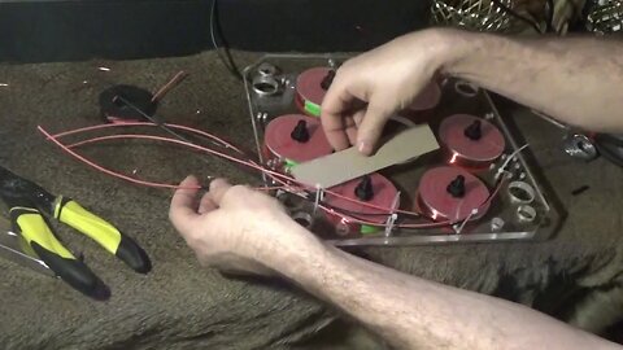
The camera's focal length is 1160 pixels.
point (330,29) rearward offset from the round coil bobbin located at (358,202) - 19.1 centimeters
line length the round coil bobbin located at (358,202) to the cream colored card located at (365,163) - 4.6 centimeters
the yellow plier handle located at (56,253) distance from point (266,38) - 36.2 centimeters
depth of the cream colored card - 105.3 centimeters
